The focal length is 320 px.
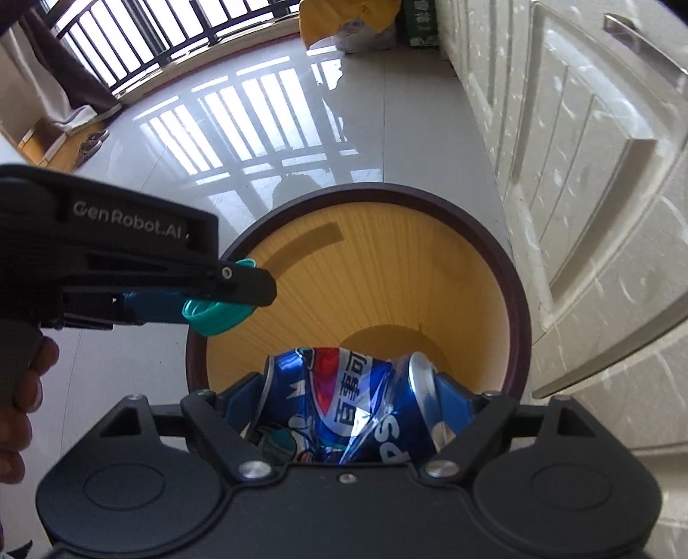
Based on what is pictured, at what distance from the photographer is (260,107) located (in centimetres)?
88.0

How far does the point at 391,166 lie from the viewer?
62.2 cm

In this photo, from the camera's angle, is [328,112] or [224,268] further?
[328,112]

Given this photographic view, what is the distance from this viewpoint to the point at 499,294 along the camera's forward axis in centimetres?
20.5

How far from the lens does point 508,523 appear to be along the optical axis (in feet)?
0.126

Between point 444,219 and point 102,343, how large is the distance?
0.784m

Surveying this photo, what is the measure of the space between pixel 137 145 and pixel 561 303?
1.549 meters

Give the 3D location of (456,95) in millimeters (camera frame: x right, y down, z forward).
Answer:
(283, -550, 701)

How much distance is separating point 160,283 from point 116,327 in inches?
28.30

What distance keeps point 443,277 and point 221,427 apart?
254 mm

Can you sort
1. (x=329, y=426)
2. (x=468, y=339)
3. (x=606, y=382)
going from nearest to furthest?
(x=329, y=426)
(x=606, y=382)
(x=468, y=339)

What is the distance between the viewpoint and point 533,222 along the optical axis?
313mm

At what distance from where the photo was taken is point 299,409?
113mm

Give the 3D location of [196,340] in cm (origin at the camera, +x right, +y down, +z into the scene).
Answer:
(-12.1, 3.2, 22.9)

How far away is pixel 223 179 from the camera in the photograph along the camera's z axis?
2.406 feet

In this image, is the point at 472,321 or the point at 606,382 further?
the point at 472,321

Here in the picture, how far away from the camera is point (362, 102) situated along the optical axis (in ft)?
2.497

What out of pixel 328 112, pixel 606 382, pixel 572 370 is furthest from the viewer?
pixel 328 112

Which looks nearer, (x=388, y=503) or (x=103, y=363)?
(x=388, y=503)

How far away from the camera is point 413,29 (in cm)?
80.2

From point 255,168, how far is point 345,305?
514mm

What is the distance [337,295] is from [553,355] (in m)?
0.248

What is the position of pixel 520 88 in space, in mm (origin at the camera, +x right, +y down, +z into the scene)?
(193, -240, 268)
